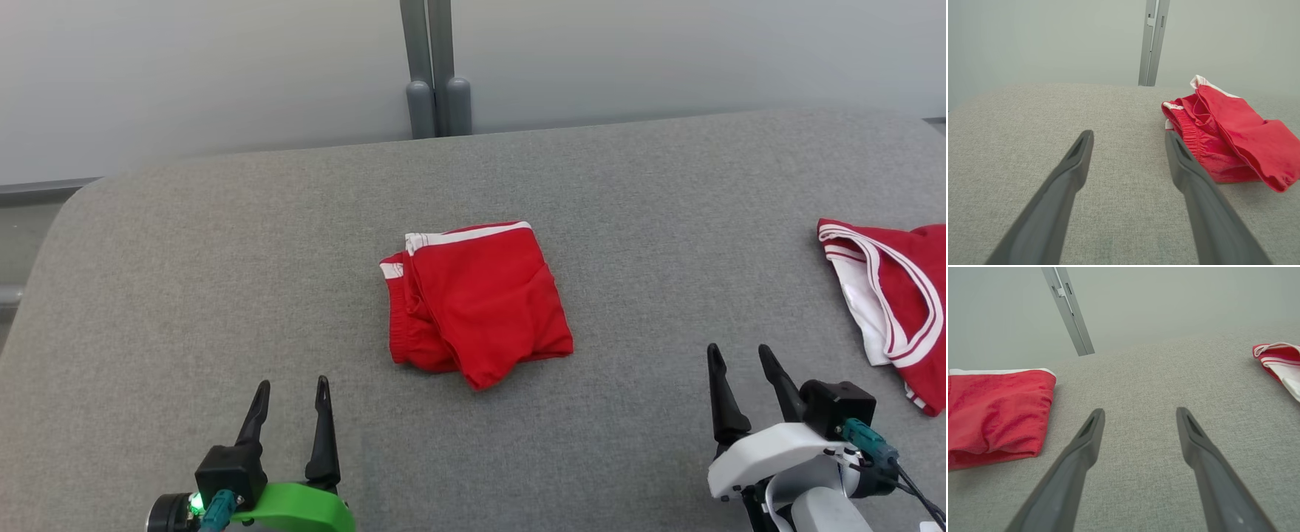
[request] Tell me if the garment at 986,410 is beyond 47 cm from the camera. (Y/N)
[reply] N
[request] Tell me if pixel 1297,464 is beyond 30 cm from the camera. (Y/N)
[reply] N
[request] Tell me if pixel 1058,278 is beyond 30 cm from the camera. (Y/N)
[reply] Y
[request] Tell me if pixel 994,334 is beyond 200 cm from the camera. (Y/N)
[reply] N
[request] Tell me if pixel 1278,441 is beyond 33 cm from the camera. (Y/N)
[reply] N
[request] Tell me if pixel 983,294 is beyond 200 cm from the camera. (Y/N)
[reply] N
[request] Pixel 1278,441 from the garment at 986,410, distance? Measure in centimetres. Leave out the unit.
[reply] 30.6
